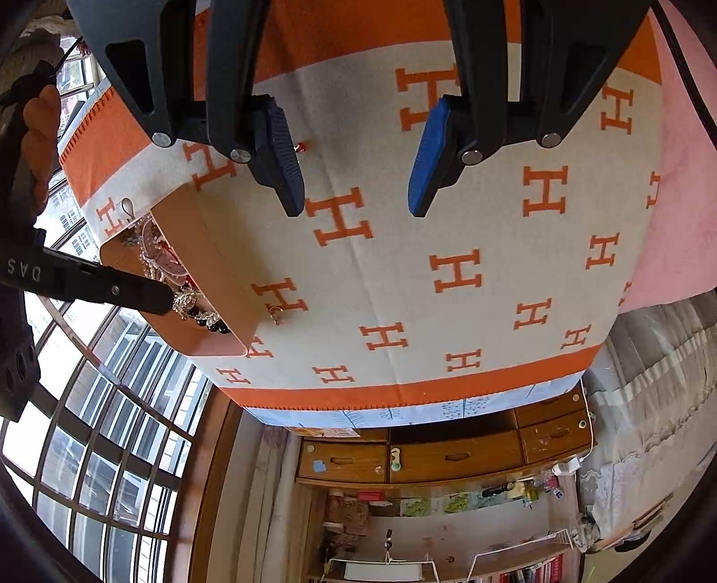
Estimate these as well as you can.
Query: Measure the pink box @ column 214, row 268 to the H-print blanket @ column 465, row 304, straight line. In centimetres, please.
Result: 24.4
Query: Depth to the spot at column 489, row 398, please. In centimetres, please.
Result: 39.9
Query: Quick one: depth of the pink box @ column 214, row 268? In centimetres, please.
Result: 22.8
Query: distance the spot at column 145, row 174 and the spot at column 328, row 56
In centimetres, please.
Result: 19.1
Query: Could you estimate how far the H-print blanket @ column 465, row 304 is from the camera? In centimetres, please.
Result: 26.2
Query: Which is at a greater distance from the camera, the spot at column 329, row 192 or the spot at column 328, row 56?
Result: spot at column 329, row 192
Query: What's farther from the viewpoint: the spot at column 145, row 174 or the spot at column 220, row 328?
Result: spot at column 220, row 328
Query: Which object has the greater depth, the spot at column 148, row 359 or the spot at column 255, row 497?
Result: spot at column 148, row 359
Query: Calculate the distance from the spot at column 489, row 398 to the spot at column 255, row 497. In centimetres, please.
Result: 88.3
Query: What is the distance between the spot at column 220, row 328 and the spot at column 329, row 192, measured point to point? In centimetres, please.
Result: 20.8
